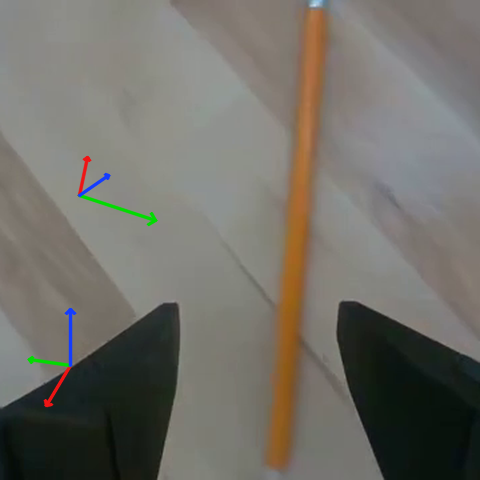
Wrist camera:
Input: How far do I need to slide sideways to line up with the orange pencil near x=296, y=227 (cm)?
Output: right: 1.7 cm
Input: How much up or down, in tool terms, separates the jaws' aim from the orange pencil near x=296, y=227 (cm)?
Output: up: 0.7 cm
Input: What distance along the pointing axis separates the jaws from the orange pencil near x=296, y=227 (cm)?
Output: about 4.8 cm
